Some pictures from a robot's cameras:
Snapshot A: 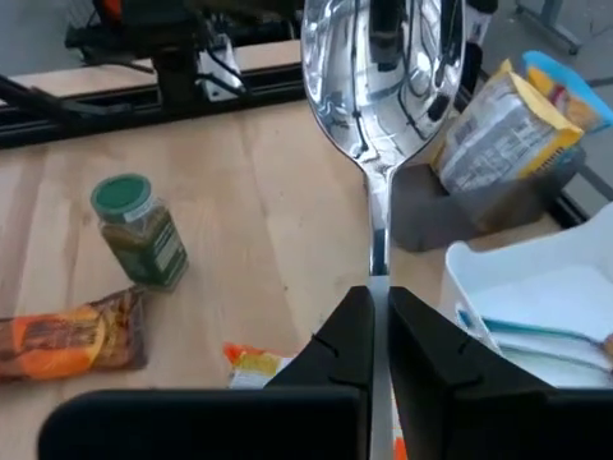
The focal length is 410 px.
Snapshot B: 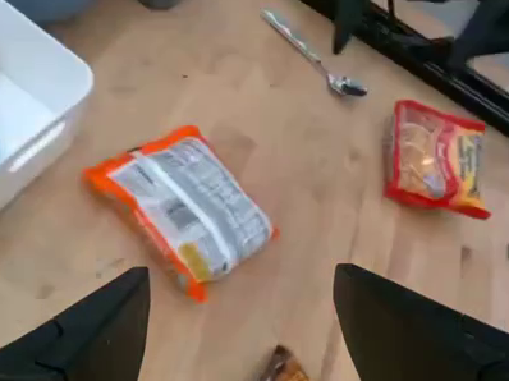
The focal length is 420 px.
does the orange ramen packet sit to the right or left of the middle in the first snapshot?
Left.
